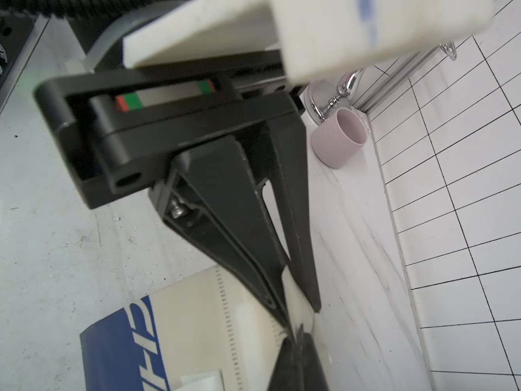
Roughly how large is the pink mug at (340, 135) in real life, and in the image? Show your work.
True size: about 12.7 cm
Endpoints: (318, 157), (360, 118)
Size in pixels = sqrt((360 - 318)^2 + (157 - 118)^2) = 57 px
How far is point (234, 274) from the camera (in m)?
0.114
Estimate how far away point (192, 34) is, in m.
0.071
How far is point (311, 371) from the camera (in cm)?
7.4
